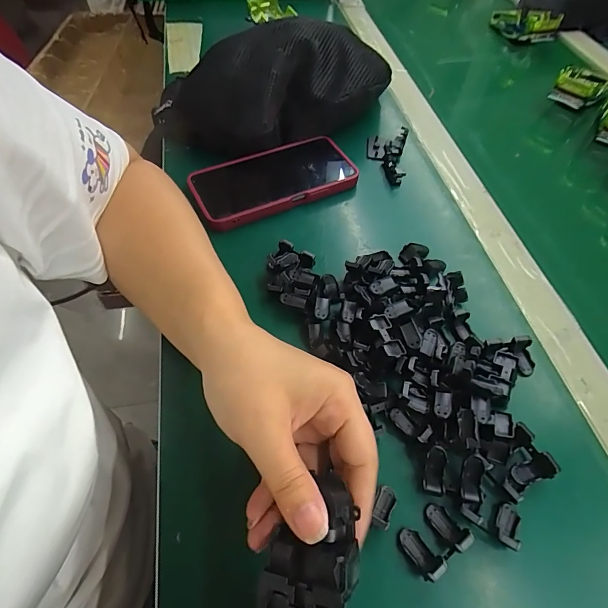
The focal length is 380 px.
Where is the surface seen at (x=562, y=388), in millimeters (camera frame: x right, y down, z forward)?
(194, 63, 288)

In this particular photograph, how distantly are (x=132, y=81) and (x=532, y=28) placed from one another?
0.77 metres

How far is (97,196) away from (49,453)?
0.552 ft

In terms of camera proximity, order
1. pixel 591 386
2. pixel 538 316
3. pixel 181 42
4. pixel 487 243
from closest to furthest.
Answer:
pixel 591 386 → pixel 538 316 → pixel 487 243 → pixel 181 42

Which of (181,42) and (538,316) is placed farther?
(181,42)

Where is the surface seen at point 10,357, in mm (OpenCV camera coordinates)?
(-152, 28, 198)

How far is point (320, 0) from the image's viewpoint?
68.0 cm

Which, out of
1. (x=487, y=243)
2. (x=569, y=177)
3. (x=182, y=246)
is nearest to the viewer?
(x=182, y=246)

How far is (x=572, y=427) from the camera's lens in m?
0.27

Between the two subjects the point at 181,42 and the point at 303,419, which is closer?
the point at 303,419

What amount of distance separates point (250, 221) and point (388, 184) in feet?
0.53

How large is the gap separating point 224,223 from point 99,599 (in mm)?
314

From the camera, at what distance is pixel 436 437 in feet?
0.84

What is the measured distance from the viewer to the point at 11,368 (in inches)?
7.79

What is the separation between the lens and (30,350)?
215mm

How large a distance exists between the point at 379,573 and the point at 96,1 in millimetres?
1532

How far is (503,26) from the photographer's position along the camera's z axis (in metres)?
0.63

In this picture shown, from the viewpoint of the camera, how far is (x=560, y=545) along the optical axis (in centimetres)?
23.5

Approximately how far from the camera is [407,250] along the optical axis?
0.35m

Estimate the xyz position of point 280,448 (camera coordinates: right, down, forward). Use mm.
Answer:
(-11, 67, 177)

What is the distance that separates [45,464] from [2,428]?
32mm

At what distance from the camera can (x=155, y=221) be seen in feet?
0.92

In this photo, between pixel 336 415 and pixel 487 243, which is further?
pixel 487 243
